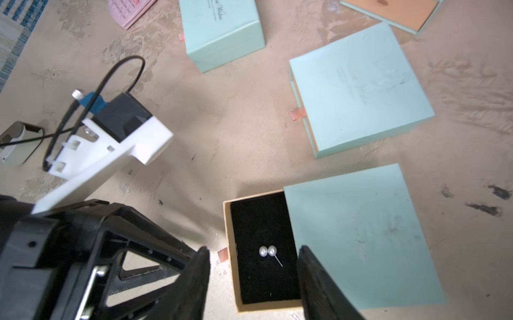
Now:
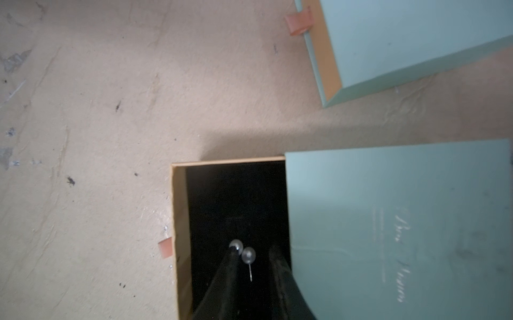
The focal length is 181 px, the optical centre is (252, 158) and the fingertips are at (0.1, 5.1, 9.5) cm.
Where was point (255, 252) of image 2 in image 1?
[276, 248]
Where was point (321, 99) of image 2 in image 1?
[313, 153]
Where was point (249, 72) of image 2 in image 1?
[271, 138]
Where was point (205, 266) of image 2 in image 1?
[246, 265]
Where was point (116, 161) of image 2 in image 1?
[190, 190]
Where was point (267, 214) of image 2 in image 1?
[280, 226]
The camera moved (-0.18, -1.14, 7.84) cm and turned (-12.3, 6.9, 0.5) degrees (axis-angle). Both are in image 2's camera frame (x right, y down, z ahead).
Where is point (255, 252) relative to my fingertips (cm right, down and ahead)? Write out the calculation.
Same point in image 1: (276, 248)
Lens distortion: small
With the camera's turn undone = (276, 248) rotated by (12.3, -6.9, -0.5) degrees = (254, 203)
Shift in y = 203 - 252 = -49 px
Pixels from centre = 203 - 158 = 45 px
Depth = (focal length * move down - pixels from centre * move ahead) / shift = (181 * (-1.14) - 45 * 7.84) / (-49) = (-206.34 - 352.8) / (-49) = -559.14 / (-49) = 11.4 cm
Right of the camera: about 0.1 cm
Down from the camera: about 5.5 cm
From the fingertips = (right, down, depth) - fingertips = (0.1, 5.5, 11.4) - (0.1, 5.1, 9.5) = (0.0, 0.4, 1.9) cm
Between the fingers? maybe
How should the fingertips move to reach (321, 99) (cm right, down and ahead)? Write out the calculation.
Same point in image 1: (313, 153)
Lens distortion: small
With the camera's turn undone = (313, 153) rotated by (12.3, -6.9, -0.5) degrees = (291, 114)
Shift in x = 291 - 321 = -30 px
Pixels from centre = 291 - 252 = 39 px
Depth = (focal length * move right - pixels from centre * move ahead) / shift = (181 * (-0.18) - 39 * 7.84) / (-30) = (-32.58 - 305.76) / (-30) = -338.34 / (-30) = 11.3 cm
Right of the camera: about 4.3 cm
Down from the camera: about -3.5 cm
From the fingertips = (right, down, depth) - fingertips = (4.3, -3.5, 11.3) - (0.1, 5.1, 9.5) = (4.2, -8.6, 1.8) cm
Between the fingers? no
